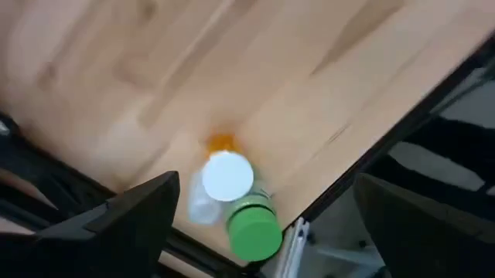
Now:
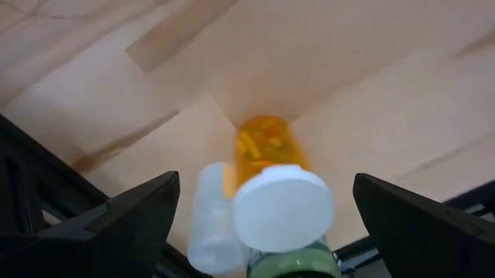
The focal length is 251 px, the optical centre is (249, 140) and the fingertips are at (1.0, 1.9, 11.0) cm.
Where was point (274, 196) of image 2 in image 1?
[219, 168]
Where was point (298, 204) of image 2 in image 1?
[233, 170]
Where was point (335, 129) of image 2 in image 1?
[263, 131]
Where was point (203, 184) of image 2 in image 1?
[193, 181]
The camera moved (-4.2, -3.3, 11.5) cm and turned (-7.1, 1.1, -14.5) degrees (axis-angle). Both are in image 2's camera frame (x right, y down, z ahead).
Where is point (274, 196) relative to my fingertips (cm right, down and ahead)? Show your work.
Same point in image 1: (219, 168)
Lens distortion: small
With the camera's turn undone = (219, 168) rotated by (7.1, -1.1, 14.5) degrees = (212, 128)
Disparity in y = 128 - 196 = -68 px
Pixels from centre = 128 - 140 = -12 px
Depth = (focal length · move down - pixels from centre · move ahead) / disparity = (251 · (-3.3) - (-12) · 11.5) / (-68) = (-828.3 - (-138)) / (-68) = -690.3 / (-68) = 10.2 cm
Right of the camera = (x - centre x) · depth / focal length = (274 - 249) · 10.2 / 251 = 1.0 cm
Down from the camera = (y - centre y) · depth / focal length = (196 - 140) · 10.2 / 251 = 2.3 cm
Offset = (right, down, depth) - fingertips = (1.0, 2.3, 10.2) - (1.0, 1.9, 11.0) = (0.0, 0.4, -0.8) cm
Would the fingertips close on that exact spot? yes
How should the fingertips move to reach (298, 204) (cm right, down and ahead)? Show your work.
Same point in image 1: (233, 170)
Lens distortion: small
With the camera's turn undone = (233, 170) rotated by (7.1, -1.1, 14.5) degrees = (225, 134)
Disparity in x = 225 - 298 = -73 px
Pixels from centre = 225 - 249 = -24 px
Depth = (focal length · move right - pixels from centre · move ahead) / disparity = (251 · (-4.2) - (-24) · 11.5) / (-73) = (-1054.2 - (-276)) / (-73) = -778.2 / (-73) = 10.7 cm
Right of the camera = (x - centre x) · depth / focal length = (298 - 249) · 10.7 / 251 = 2.1 cm
Down from the camera = (y - centre y) · depth / focal length = (204 - 140) · 10.7 / 251 = 2.7 cm
Offset = (right, down, depth) - fingertips = (2.1, 2.7, 10.7) - (1.0, 1.9, 11.0) = (1.1, 0.8, -0.3) cm
Would the fingertips close on that exact spot? yes
